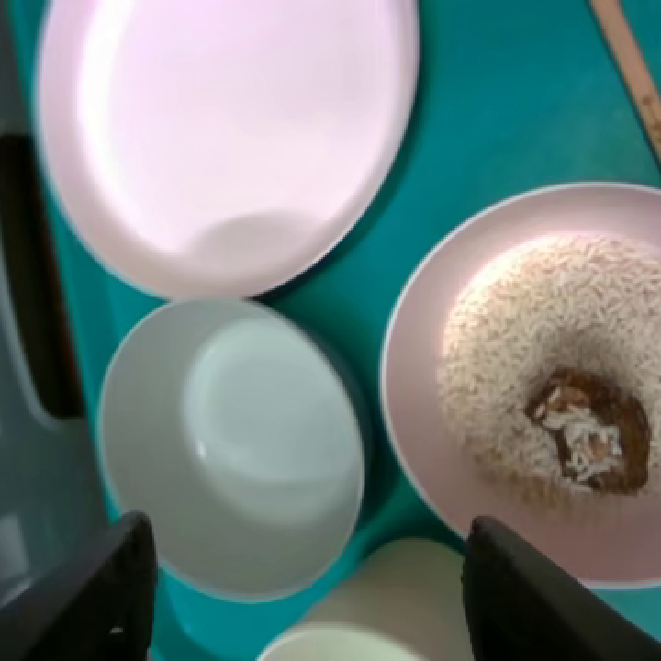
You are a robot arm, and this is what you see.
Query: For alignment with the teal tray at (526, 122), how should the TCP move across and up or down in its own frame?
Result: Go 7.9 centimetres right and 4.9 centimetres up.
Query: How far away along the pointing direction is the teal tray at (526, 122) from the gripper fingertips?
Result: Approximately 15.7 centimetres.
